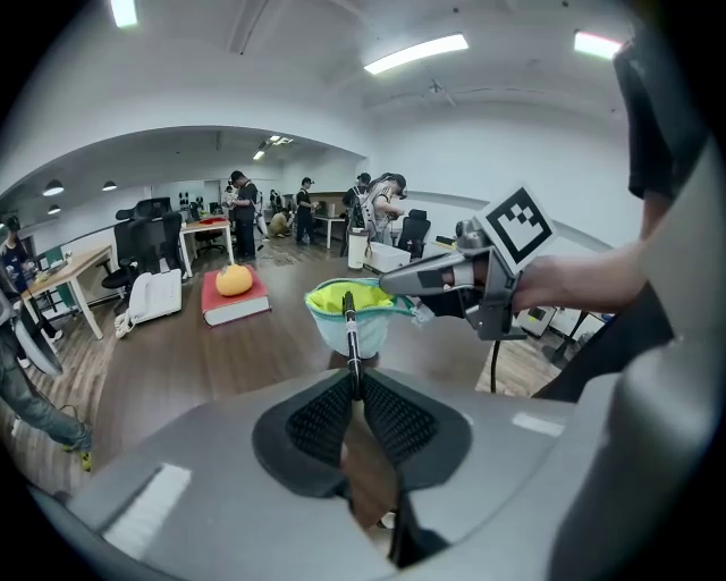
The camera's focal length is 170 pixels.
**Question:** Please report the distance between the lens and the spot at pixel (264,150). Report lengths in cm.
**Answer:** approximately 415 cm

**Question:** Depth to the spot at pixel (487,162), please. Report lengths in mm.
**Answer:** approximately 1833 mm

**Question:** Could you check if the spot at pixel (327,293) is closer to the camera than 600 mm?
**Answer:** yes

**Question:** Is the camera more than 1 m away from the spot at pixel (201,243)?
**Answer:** yes

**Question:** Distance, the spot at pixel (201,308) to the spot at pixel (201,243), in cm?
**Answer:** approximately 427 cm

